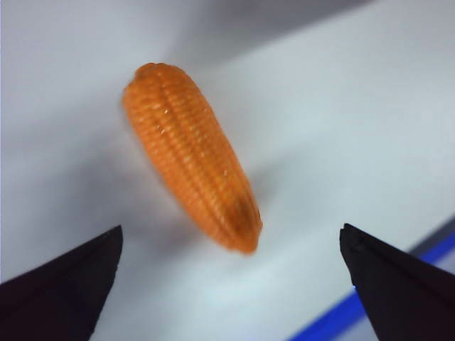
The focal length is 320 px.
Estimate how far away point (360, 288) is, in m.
0.118
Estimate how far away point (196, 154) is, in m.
0.188
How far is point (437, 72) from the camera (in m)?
0.286
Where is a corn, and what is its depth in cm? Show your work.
Pixel: (190, 155)
Endpoints: (142, 66), (247, 254)
Size in the image = √((247 − 142)² + (254 − 66)²) = 215 px
Actual size ≈ 13.5 cm
Depth = focal length × actual size ÷ size in the image = 320 × 13.5 ÷ 215 = 20.1 cm
